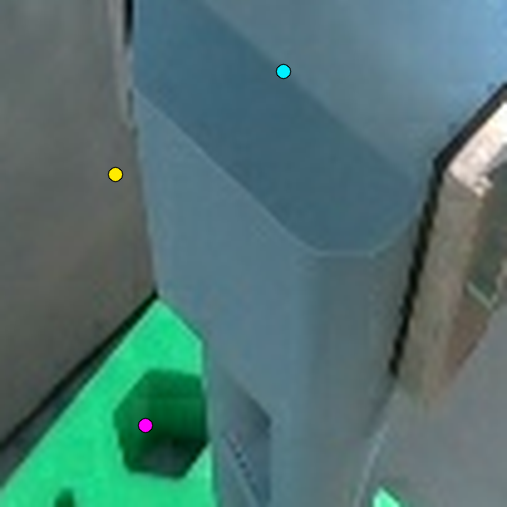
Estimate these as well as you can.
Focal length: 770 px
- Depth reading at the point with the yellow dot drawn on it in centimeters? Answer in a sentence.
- The picture puts the point with the yellow dot drawn on it at a depth of 47.0 cm.
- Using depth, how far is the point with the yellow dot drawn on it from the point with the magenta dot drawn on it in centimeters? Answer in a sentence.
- The distance from the point with the yellow dot drawn on it to the point with the magenta dot drawn on it is 11.8 cm.
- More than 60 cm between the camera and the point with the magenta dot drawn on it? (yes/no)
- No.
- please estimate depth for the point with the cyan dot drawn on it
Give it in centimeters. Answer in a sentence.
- The point with the cyan dot drawn on it sits 14.1 cm from the camera.
